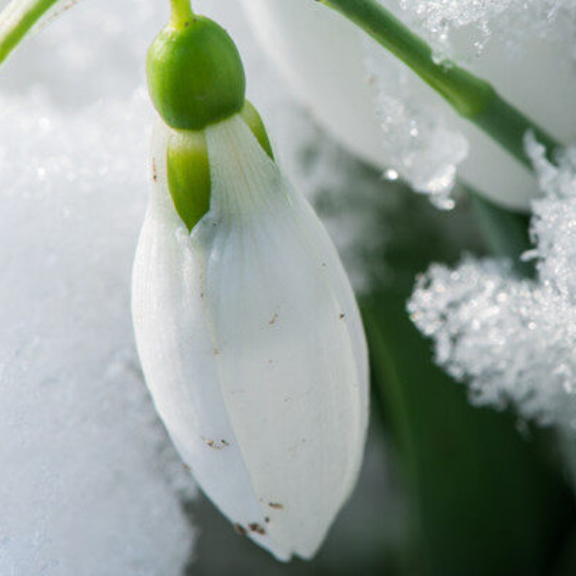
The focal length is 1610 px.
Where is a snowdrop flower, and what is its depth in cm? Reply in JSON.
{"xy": [245, 306], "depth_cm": 7.6}
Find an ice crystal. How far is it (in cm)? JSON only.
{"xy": [414, 131], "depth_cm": 8.6}
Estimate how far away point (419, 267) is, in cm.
11.0
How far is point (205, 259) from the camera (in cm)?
7.6
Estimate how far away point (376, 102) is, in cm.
8.7
